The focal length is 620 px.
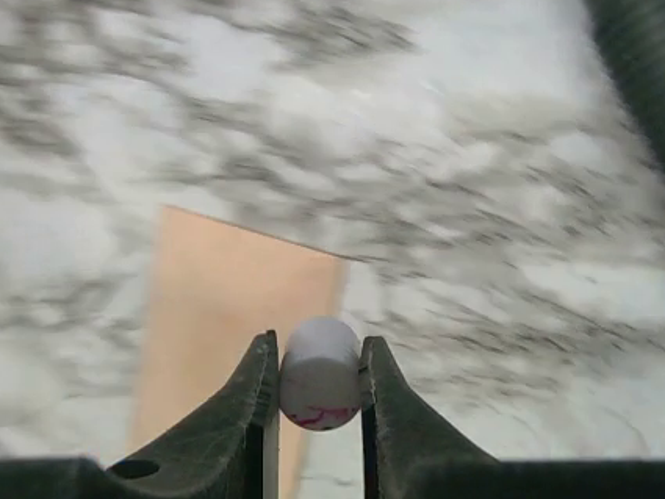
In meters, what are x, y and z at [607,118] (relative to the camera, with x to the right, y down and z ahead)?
(0.113, -0.054, 0.247)

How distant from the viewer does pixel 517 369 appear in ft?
0.899

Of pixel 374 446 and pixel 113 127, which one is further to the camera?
pixel 113 127

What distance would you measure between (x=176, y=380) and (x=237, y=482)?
30.5 cm

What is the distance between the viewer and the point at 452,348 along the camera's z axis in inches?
11.23

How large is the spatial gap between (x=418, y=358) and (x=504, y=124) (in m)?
0.115

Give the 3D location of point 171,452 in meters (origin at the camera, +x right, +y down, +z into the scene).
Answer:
(-0.021, 0.026, 0.079)

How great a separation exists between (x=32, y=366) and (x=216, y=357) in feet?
0.481

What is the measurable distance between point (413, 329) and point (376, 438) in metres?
0.209

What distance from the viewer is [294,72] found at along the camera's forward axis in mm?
301

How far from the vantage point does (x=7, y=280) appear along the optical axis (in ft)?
1.316

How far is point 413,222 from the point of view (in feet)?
0.938

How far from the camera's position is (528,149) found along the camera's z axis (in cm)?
26.1

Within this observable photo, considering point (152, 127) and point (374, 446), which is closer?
point (374, 446)

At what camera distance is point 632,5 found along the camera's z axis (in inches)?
7.80

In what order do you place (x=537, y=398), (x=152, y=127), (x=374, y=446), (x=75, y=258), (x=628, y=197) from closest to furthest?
(x=374, y=446)
(x=628, y=197)
(x=537, y=398)
(x=152, y=127)
(x=75, y=258)

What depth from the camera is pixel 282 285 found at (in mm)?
318

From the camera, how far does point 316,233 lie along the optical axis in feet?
1.006

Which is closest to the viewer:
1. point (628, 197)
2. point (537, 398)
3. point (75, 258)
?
point (628, 197)

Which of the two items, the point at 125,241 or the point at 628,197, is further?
the point at 125,241

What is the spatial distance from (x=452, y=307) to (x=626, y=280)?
7.6 cm

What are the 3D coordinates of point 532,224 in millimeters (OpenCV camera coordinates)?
(87, -11, 264)

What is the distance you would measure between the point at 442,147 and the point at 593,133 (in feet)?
0.211
